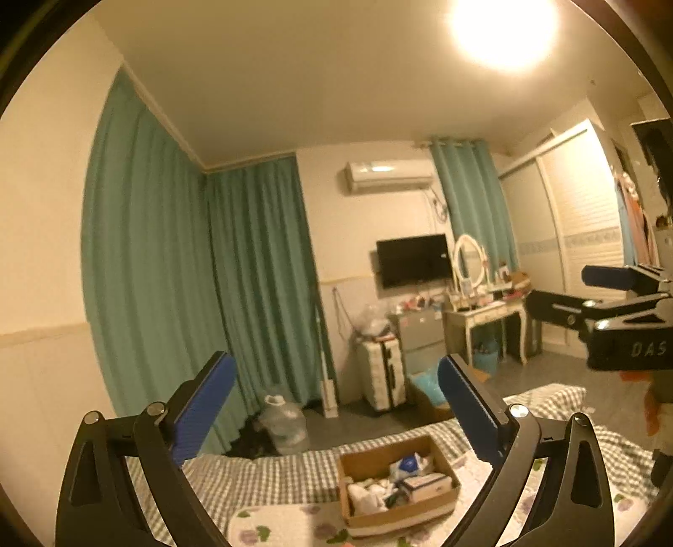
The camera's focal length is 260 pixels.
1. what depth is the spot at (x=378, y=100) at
Around 1.70 metres.
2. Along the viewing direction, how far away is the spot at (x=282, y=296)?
About 2.28 metres from the camera.
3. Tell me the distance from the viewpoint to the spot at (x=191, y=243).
1.79 metres or so.
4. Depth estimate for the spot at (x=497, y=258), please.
Somewhere near 2.37 metres.
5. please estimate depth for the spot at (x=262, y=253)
Roughly 2.31 metres.
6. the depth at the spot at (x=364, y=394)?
It's about 2.16 metres away.
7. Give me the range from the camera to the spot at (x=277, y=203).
I'd say 2.34 metres.
